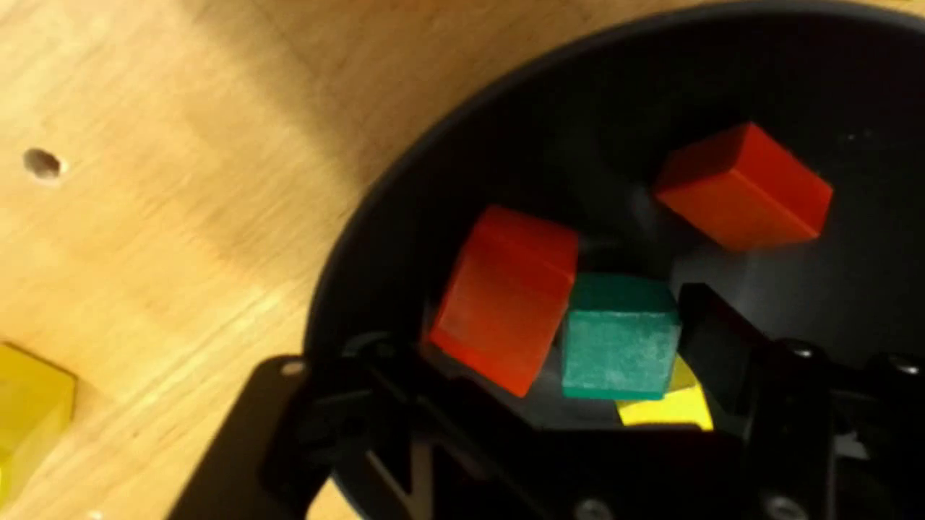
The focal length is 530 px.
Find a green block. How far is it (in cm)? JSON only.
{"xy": [621, 354], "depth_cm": 15.6}
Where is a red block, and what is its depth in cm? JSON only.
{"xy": [506, 299], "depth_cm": 14.4}
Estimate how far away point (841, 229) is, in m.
0.16
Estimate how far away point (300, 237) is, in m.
0.17
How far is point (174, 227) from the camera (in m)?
0.17
